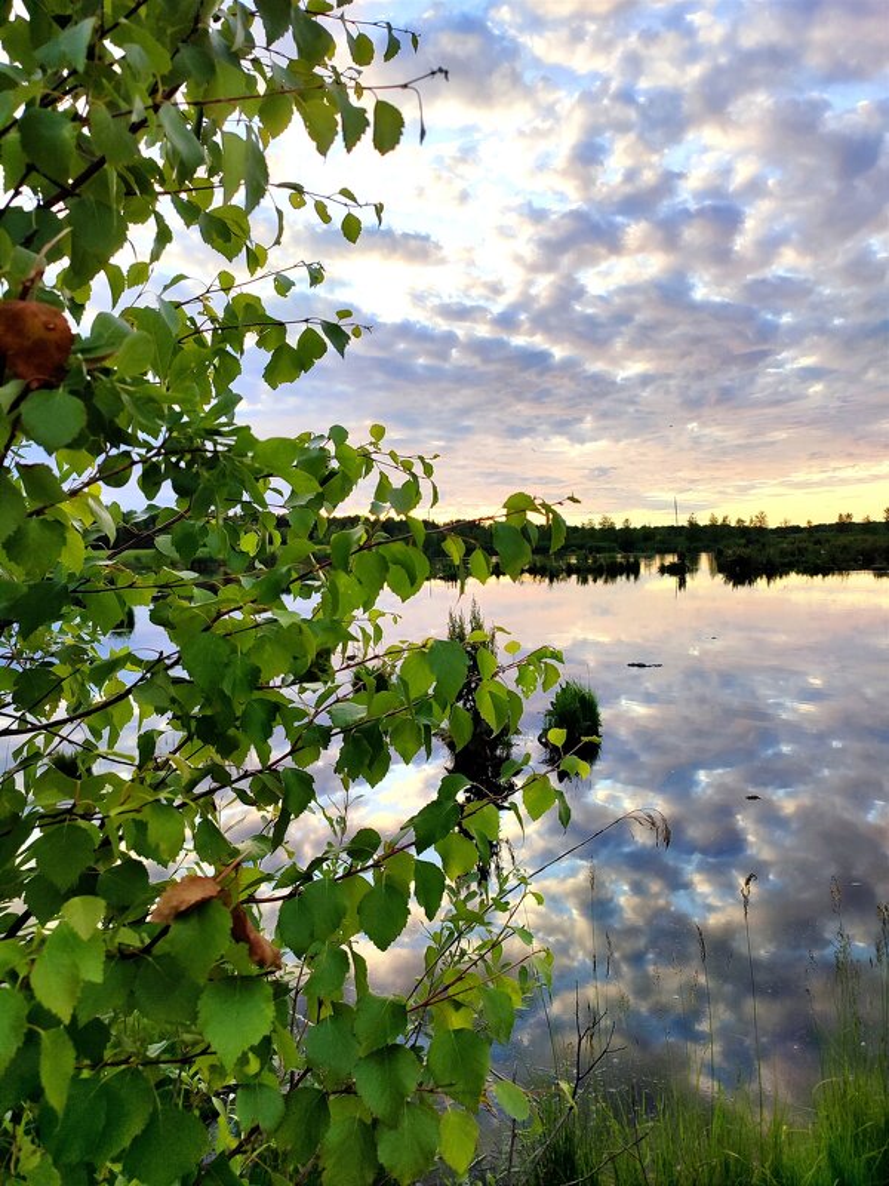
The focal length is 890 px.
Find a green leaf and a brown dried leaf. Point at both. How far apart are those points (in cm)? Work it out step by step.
Green leaf: at (67, 968), depth: about 47.5 cm
Brown dried leaf: at (184, 897), depth: about 51.6 cm
Difference in the image plane: about 5.5 cm
Depth difference = 51.6 - 47.5 = 4.1 cm
Distance = sqrt(difference in the image plane^2 + depth difference^2) = sqrt(5.5^2 + 4.1^2) = 6.9 cm
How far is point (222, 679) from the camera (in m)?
0.58
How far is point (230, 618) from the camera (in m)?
0.61
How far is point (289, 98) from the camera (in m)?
0.57
